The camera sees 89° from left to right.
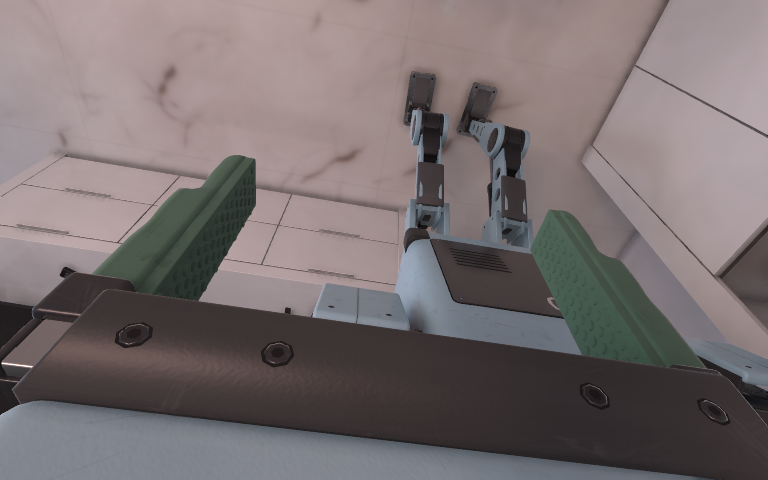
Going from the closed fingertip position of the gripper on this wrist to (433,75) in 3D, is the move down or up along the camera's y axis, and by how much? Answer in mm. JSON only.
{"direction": "up", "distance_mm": 569}

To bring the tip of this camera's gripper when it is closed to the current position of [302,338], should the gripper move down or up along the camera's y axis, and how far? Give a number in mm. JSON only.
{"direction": "down", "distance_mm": 28}

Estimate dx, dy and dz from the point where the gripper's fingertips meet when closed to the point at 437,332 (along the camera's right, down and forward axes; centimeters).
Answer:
(5.2, 11.5, 28.2)

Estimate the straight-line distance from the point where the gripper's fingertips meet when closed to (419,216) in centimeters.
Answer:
77.0

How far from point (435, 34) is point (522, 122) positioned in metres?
0.466

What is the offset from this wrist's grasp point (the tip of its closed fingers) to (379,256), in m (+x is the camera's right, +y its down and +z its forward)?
(-0.024, 0.075, 1.328)

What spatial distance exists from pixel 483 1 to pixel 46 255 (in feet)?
5.376

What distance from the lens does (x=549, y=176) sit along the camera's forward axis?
64.48 inches

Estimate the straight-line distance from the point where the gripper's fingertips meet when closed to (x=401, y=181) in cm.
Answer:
154.4

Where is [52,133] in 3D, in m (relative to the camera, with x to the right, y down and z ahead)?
(-1.349, -0.433, 1.598)

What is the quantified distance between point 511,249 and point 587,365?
0.697m

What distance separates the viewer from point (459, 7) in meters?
1.281

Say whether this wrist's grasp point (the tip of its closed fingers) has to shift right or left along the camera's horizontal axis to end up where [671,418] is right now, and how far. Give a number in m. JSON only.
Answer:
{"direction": "right", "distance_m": 0.038}

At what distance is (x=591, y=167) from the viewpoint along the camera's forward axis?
1.509 meters

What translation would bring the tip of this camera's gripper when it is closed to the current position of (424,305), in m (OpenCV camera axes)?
(0.045, 0.096, 0.349)

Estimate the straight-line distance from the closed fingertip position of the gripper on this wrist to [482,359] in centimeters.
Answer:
9.3

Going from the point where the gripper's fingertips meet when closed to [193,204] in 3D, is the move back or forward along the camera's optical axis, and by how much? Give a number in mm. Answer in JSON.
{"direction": "back", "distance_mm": 43}

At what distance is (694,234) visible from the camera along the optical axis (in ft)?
3.301

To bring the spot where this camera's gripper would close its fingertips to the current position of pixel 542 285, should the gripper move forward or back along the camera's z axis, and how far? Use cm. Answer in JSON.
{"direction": "forward", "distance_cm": 43.5}

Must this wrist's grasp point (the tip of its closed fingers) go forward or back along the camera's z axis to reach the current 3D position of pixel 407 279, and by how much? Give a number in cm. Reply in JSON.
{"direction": "forward", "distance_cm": 49.4}
